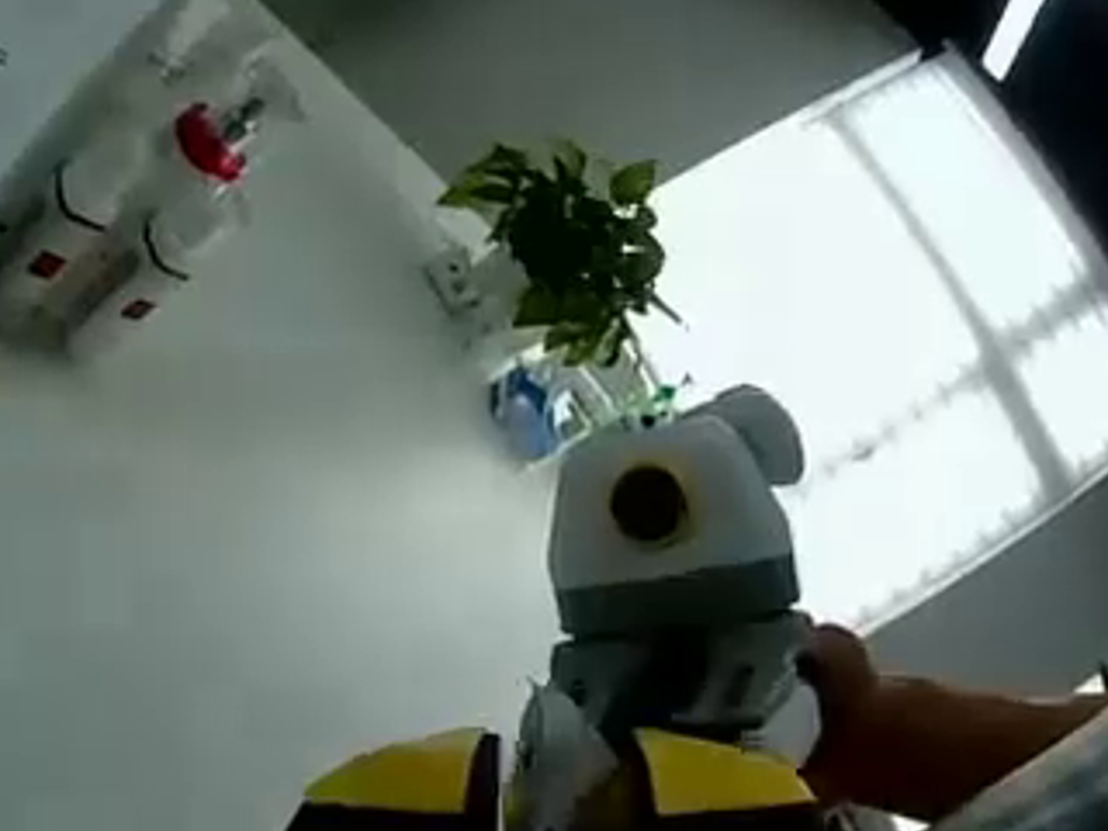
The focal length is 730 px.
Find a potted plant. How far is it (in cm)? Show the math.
Pixel: (569, 216)
Edge pixels: (533, 157), (633, 331)
Size in pixels = sqrt((633 - 533)^2 + (331 - 157)^2) = 201 px
Real size: about 31.3 cm
Distance from the camera = focal length * real size / size in pixels = 730 * 31.3 / 201 = 113.7 cm
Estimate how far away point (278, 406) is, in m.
0.485
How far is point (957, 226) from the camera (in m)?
2.301
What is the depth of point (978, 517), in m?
2.214
